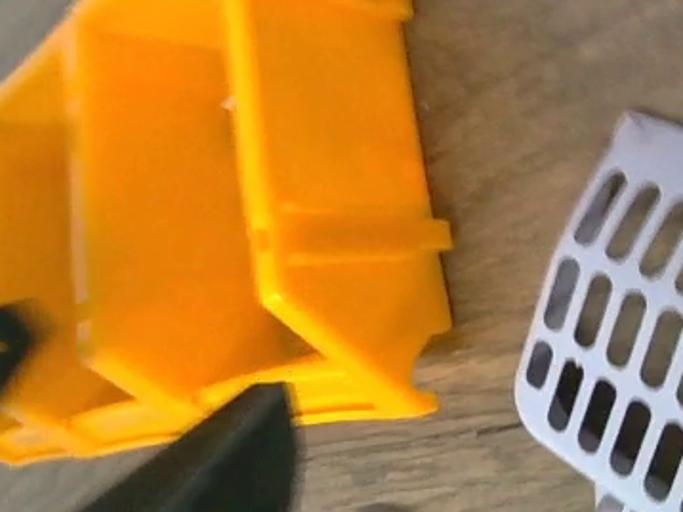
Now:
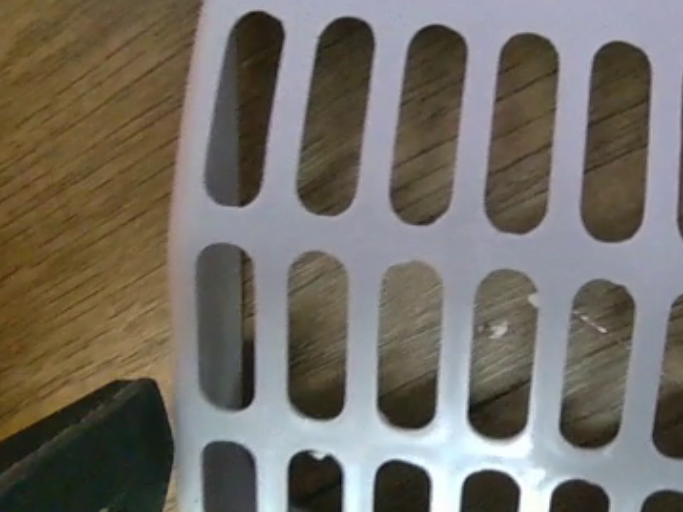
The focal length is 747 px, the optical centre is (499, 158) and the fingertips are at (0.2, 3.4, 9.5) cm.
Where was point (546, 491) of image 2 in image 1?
[662, 422]
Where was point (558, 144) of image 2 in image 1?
out of view
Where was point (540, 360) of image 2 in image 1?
[677, 356]
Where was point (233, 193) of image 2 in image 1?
[583, 240]
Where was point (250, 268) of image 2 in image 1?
[578, 272]
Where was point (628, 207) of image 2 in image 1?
out of view
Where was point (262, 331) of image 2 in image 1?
[573, 300]
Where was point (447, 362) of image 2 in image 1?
[638, 341]
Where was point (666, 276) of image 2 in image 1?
out of view
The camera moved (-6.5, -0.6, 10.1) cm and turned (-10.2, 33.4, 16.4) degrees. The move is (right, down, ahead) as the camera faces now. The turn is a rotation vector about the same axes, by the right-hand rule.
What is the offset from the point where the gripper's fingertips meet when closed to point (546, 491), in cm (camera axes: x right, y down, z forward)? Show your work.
Match in image 1: (662, 422)
Lens distortion: small
Corrected for the turn = (662, 422) rotated by (10.2, -33.4, -16.4) degrees = (269, 290)
Shift in x = 269 - 546 = -277 px
Pixels from centre = 269 - 499 = -230 px
Depth = (focal length · move right - pixels from centre · move ahead) / shift = (747 · (-6.5) - (-230) · 10.1) / (-277) = (-4855.5 - (-2323)) / (-277) = -2532.5 / (-277) = 9.1 cm
Right of the camera = (x - centre x) · depth / focal length = (546 - 499) · 9.1 / 747 = 0.6 cm
Down from the camera = (y - centre y) · depth / focal length = (491 - 158) · 9.1 / 747 = 4.1 cm
Offset = (right, down, depth) - fingertips = (0.6, 4.1, 9.1) - (0.2, 3.4, 9.5) = (0.4, 0.7, -0.4) cm
Would closing now pinch that exact spot? yes
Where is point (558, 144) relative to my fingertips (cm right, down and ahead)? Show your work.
Match in image 1: out of view, so can't triangulate
Depth by eye ≈ 8.9 cm
Right of the camera = (x - centre x) · depth / focal length = (558 - 499) · 8.9 / 747 = 0.7 cm
Down from the camera = (y - centre y) · depth / focal length = (144 - 158) · 8.9 / 747 = -0.2 cm
Offset = (right, down, depth) - fingertips = (0.7, -0.2, 8.9) - (0.2, 3.4, 9.5) = (0.5, -3.6, -0.6) cm
Would closing now pinch that exact spot? no
